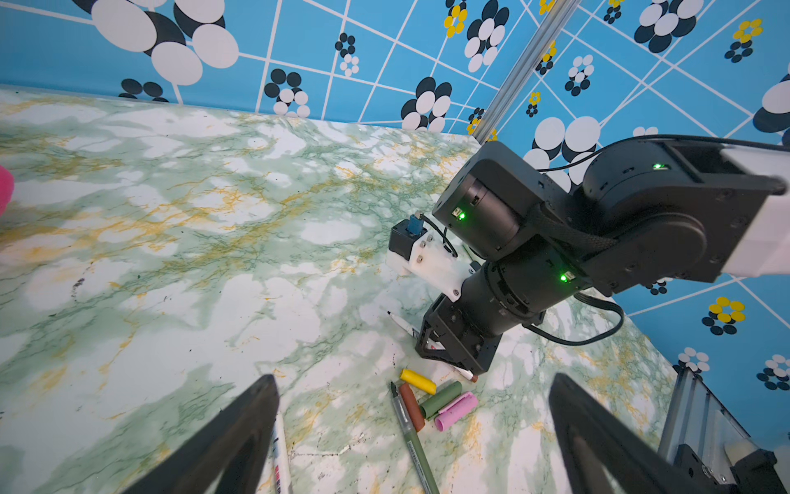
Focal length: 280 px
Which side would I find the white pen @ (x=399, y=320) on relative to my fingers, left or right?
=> left
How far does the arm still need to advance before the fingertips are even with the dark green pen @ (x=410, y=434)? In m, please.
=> about 0.093 m
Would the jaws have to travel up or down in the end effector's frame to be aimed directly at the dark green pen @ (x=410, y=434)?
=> down
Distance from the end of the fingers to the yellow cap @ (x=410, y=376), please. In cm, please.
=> about 22.6 cm
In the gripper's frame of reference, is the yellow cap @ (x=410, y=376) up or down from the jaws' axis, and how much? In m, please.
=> down 0.178 m
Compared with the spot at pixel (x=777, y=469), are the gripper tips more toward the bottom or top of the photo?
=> top
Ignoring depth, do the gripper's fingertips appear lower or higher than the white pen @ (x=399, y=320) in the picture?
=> lower
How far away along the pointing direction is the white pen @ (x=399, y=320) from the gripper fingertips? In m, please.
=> about 0.195 m
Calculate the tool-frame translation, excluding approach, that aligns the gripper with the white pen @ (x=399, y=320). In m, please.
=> left 0.012 m, then down 0.157 m
